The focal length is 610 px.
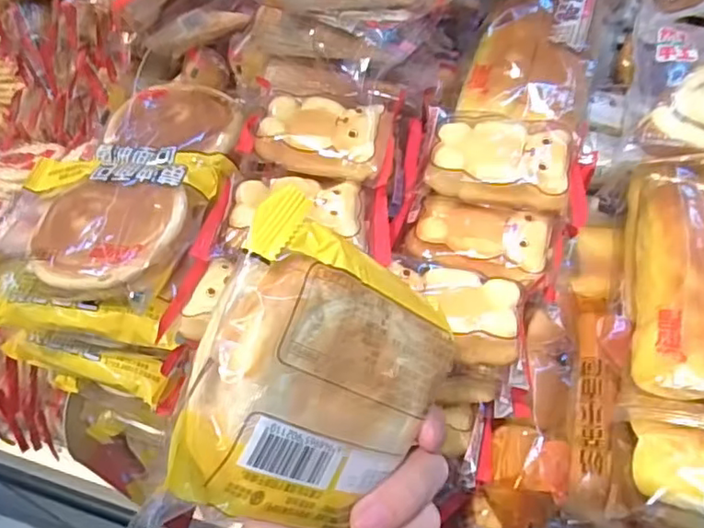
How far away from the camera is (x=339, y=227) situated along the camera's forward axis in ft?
1.124

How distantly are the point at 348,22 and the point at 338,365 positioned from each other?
0.249 meters

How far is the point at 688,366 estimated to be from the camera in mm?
325

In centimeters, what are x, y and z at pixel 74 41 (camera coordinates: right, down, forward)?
(-25.3, -20.2, 53.8)

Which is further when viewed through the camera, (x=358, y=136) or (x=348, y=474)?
(x=358, y=136)

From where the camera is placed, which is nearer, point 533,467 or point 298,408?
point 298,408

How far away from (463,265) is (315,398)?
0.173 metres

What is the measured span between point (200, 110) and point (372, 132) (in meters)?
0.155

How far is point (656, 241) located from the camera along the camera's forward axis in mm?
380

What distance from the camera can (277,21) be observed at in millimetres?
402

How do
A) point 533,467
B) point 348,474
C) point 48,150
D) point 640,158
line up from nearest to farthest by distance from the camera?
1. point 348,474
2. point 533,467
3. point 640,158
4. point 48,150

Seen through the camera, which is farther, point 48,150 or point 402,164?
point 48,150

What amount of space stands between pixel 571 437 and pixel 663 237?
0.435 feet

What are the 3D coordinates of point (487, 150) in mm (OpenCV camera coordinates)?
(79, -67, 364)

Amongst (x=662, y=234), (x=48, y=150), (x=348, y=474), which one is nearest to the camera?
(x=348, y=474)

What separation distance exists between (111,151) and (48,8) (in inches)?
8.05

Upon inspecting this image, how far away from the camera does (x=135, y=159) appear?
40.8 cm

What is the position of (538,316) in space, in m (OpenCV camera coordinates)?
(0.115, 0.033, 0.382)

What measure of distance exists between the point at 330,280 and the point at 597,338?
0.247 meters

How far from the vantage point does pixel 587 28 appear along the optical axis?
0.436 m

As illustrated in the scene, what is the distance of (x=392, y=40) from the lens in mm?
378

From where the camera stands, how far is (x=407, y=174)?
1.340 feet

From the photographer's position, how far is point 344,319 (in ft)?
0.693
